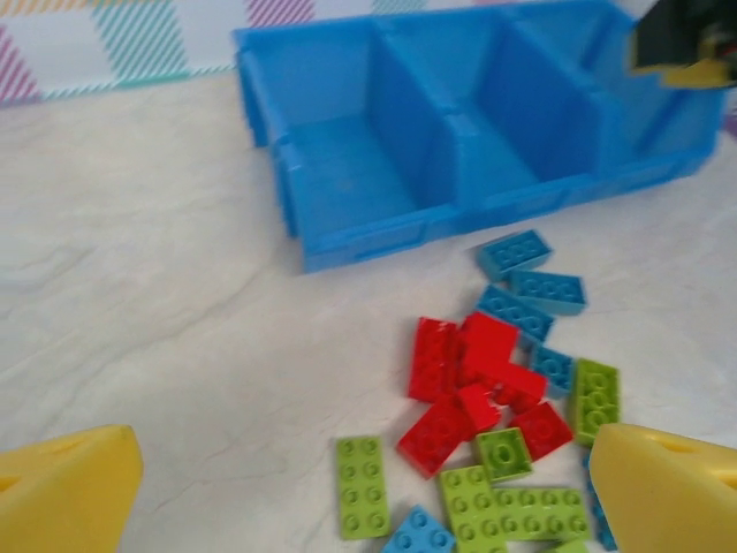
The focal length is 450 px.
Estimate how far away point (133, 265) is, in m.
0.401
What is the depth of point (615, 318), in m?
0.413
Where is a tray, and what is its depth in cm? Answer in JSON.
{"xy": [347, 236], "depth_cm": 37.0}
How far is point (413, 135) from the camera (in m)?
0.436
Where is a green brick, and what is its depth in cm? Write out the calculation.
Position in the image: (365, 487)
Endpoints: (337, 489), (386, 486)
Span in pixels = sqrt((386 - 337)^2 + (489 - 486)^2) = 49 px
True span ≈ 3.4 cm
Depth = focal length * true span / span in pixels = 450 * 3.4 / 49 = 31.2 cm
